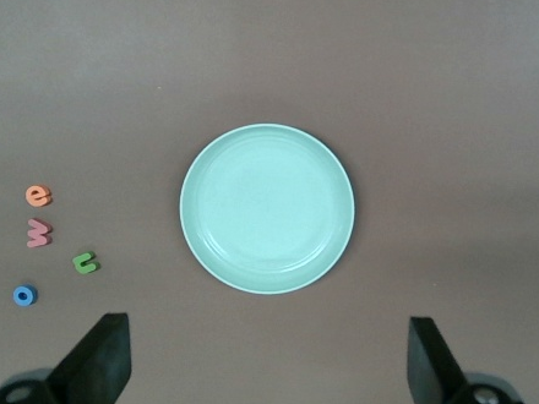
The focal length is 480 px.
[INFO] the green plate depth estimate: 22 inches
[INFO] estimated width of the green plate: 8 inches
